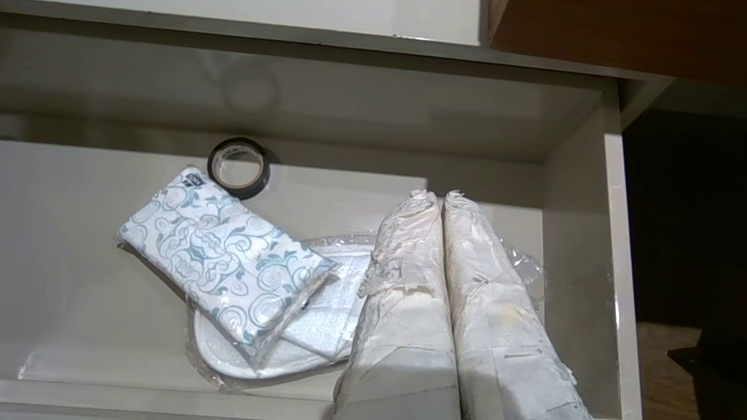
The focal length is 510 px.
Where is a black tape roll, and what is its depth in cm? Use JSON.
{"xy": [238, 146], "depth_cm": 54.3}
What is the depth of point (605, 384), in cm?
40.0
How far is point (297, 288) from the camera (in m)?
0.44
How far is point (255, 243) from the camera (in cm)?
46.2
